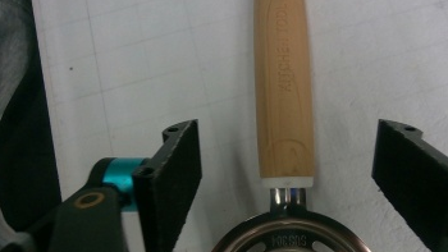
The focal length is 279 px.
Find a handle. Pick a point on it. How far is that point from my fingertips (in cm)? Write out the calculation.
Where the fingertips would meet: pixel (280, 143), depth ≈ 11.2 cm
Handle: pixel (283, 77), depth ≈ 10.8 cm
Forward = object depth − fingertip depth = 10.8 − 11.2 = -0.4 cm
Right of the fingertips ≈ 0.1 cm
Down from the fingertips ≈ -2.6 cm
Distance = √(forward² + right² + down²) = √((-0.4)² + 0.1² + (-2.6)²) = 2.6 cm
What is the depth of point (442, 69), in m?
0.126
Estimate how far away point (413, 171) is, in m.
0.075
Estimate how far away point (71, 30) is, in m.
0.136
